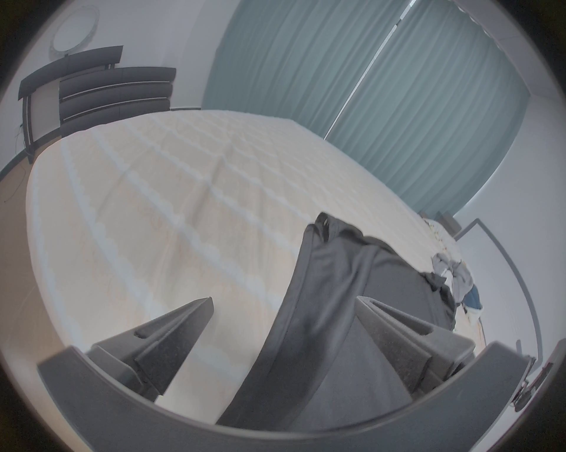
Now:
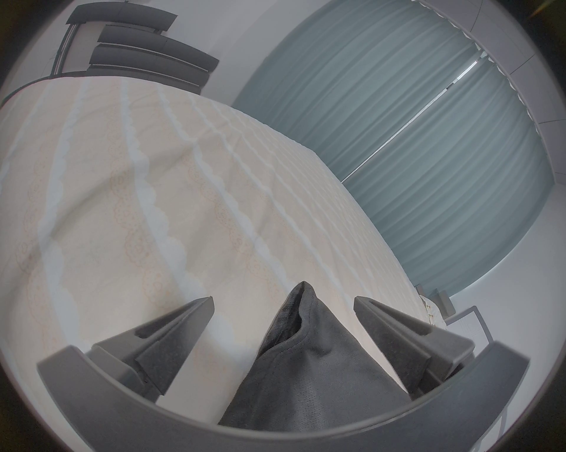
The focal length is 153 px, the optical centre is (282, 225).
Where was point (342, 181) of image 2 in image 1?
[325, 137]
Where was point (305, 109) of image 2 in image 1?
[272, 82]
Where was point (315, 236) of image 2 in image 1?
[309, 171]
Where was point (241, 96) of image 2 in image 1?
[208, 89]
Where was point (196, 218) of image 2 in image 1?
[255, 169]
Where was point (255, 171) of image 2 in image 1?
[264, 146]
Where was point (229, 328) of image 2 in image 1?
[285, 198]
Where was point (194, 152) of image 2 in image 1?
[233, 145]
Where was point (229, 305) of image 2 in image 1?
[281, 192]
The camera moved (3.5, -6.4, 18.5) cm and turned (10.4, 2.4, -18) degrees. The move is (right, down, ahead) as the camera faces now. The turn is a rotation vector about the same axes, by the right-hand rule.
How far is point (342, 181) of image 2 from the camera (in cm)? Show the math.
Same point in image 1: (325, 137)
Lens distortion: too large to triangulate
Depth by eye ≈ 128.9 cm
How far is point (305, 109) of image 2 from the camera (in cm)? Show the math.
Same point in image 1: (272, 82)
Lens distortion: too large to triangulate
Depth by eye ≈ 124.0 cm
